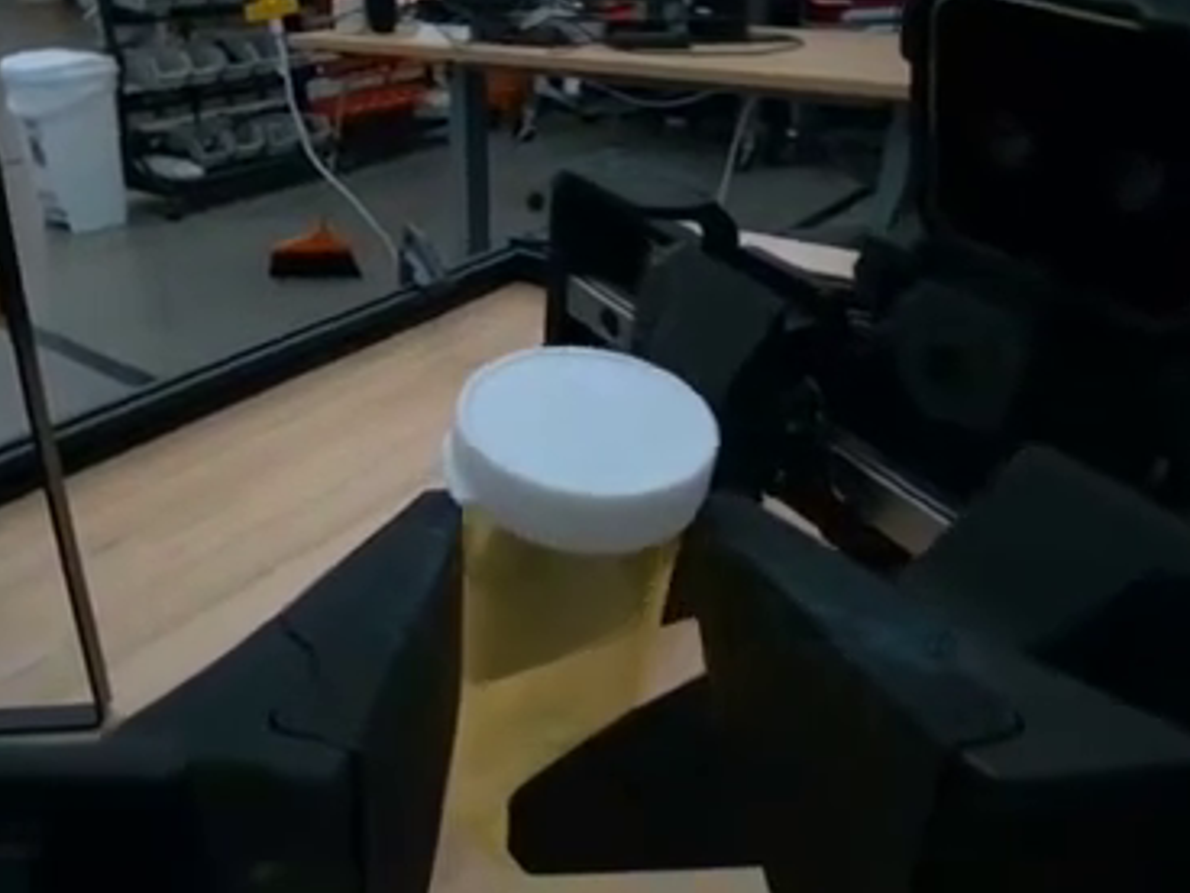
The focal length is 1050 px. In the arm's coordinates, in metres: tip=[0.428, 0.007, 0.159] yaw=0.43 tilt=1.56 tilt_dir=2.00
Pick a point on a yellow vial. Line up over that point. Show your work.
Yellow vial: at (586, 435)
Spot straight below the gripper: (591, 547)
Gap right in the image ≈ -0.002 m
Gap up in the image ≈ -0.004 m
Image right, in the arm's axes = (cos(yaw), sin(yaw)) = (cos(0.43), sin(0.43)) = (0.909, 0.417)
Image up, in the arm's axes = (-sin(yaw), cos(yaw)) = (-0.417, 0.909)
Move = gap right · image right + gap up · image up = -0.002 · (0.909, 0.417) + (-0.004) · (-0.417, 0.909) = (0.000, -0.004) m
Target = tip + move = (0.428, 0.007) + (0.000, -0.004) = (0.428, 0.003) m
Distance to move = √(0.000² + (-0.004)²) = 0.004 m
Lined up to begin with (within 0.02 m)? 0.004 < 0.02, so yes
